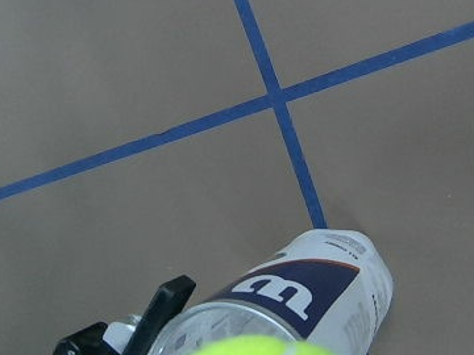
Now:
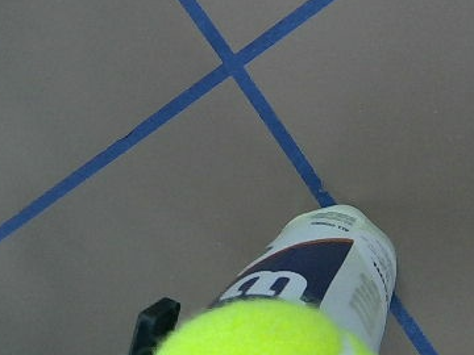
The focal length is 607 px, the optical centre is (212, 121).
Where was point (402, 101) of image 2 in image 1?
[421, 177]
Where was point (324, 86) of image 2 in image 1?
[354, 142]
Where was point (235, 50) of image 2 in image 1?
[282, 86]
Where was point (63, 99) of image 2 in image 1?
[115, 83]
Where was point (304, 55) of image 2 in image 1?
[344, 109]
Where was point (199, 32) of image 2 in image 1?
[254, 59]
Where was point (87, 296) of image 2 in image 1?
[90, 262]
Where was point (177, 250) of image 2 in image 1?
[180, 246]
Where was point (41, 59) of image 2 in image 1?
[104, 41]
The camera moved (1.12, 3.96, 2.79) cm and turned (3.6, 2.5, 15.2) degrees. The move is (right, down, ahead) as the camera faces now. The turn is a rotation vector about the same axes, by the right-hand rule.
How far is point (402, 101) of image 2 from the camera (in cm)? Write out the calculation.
Match in image 1: (421, 177)
Lens distortion: small
With the camera's turn undone = (421, 177) rotated by (-3.6, -2.5, -15.2) degrees = (405, 161)
Parallax in y = 161 − 101 = 60 px
Pixels from centre = 161 − 121 = 40 px
Depth = (focal length × move down − pixels from centre × move ahead) / parallax = (607 × 3.96 − 40 × 2.79) / 60 = (2403.72 − 111.6) / 60 = 2292.12 / 60 = 38.2 cm
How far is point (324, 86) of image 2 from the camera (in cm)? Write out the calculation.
Match in image 1: (354, 142)
Lens distortion: small
With the camera's turn undone = (354, 142) rotated by (-3.6, -2.5, -15.2) degrees = (332, 145)
Parallax in y = 145 − 86 = 59 px
Pixels from centre = 145 − 121 = 24 px
Depth = (focal length × move down − pixels from centre × move ahead) / parallax = (607 × 3.96 − 24 × 2.79) / 59 = (2403.72 − 66.96) / 59 = 2336.76 / 59 = 39.6 cm
